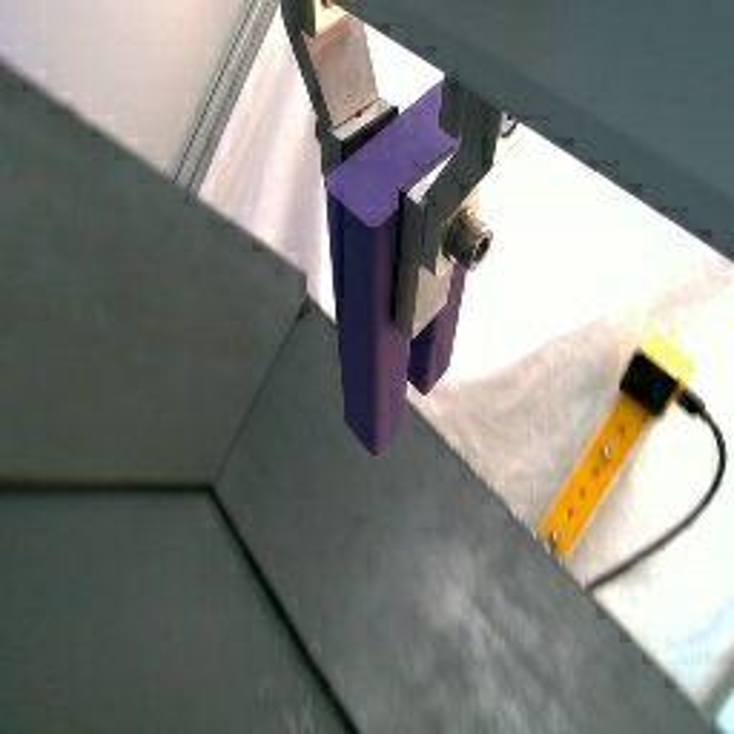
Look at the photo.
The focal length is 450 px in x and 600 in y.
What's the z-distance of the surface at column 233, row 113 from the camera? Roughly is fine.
Depth: 83 cm.

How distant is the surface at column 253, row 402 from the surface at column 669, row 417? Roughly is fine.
Looks like 42 cm.

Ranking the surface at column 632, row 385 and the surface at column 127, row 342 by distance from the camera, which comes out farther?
The surface at column 632, row 385, it's more distant.

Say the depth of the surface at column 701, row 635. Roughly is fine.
Around 41 cm.

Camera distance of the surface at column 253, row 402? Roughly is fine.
Maybe 47 cm.

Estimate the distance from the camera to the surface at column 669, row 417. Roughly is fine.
Close to 44 cm.

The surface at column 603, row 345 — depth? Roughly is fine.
I'd estimate 47 cm.

